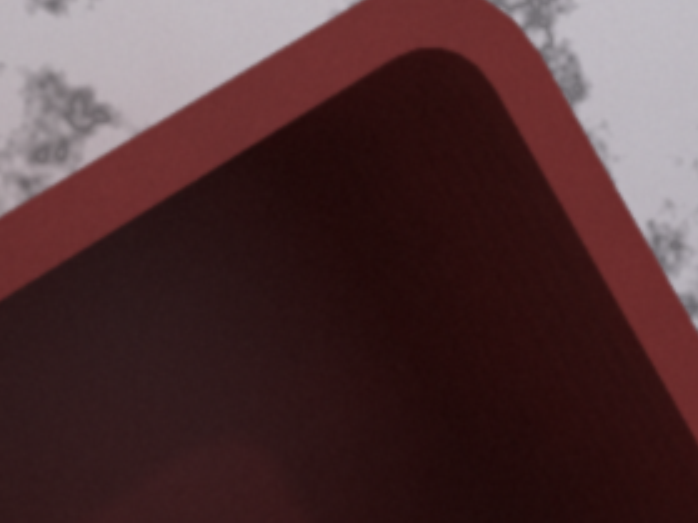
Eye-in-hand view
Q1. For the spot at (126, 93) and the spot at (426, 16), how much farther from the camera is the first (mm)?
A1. About 55 millimeters.

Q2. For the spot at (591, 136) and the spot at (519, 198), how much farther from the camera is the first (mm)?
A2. About 72 millimeters.

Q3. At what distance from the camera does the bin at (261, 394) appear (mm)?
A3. About 208 millimeters.

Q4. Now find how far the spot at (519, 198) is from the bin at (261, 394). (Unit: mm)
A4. About 61 millimeters.

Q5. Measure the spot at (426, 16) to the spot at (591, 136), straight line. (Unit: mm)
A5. About 89 millimeters.

